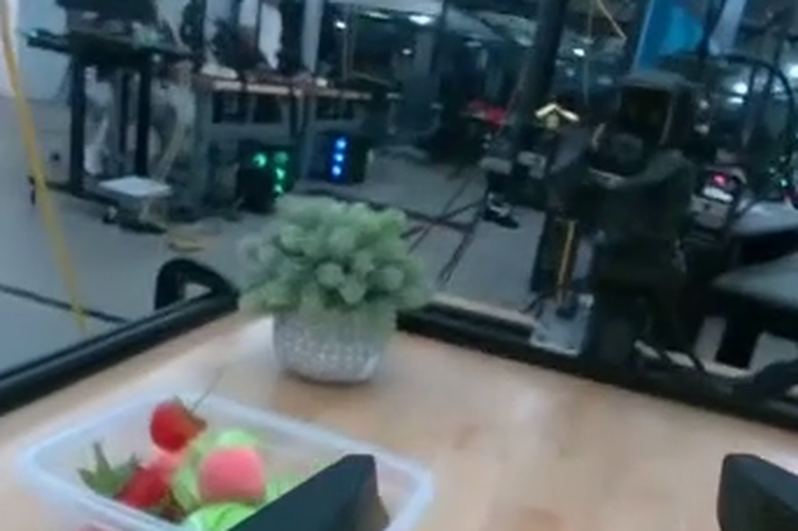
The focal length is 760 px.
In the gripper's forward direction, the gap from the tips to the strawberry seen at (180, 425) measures 10.7 in.
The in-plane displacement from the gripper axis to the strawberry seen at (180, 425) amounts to 6.9 in to the left and 4.5 in down.
